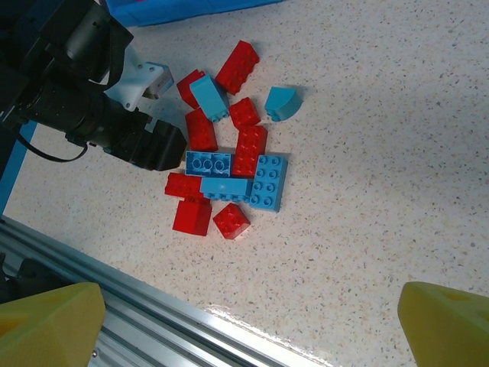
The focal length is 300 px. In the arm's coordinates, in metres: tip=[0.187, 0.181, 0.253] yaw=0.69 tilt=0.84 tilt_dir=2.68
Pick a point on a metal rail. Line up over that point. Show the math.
Metal rail: pixel (152, 321)
Going straight down, the gripper lands at: (348, 282)
Error right in the picture ≈ -0.255 m
Error up in the picture ≈ -0.049 m
Picture right, in the arm's axes = (cos(yaw), sin(yaw)) = (cos(0.69), sin(0.69)) = (0.771, 0.637)
Picture up, in the arm's axes = (-sin(yaw), cos(yaw)) = (-0.637, 0.771)
Move = error right * picture right + error up * picture up = -0.255 * (0.771, 0.637) + (-0.049) * (-0.637, 0.771) = (-0.165, -0.200) m
New position = tip + move = (0.187, 0.181) + (-0.165, -0.200) = (0.022, -0.019) m
Length of the move = sqrt((-0.165)^2 + (-0.200)^2) = 0.259 m
Lined up to begin with (within 0.02 m)? 0.259 >= 0.02, so no
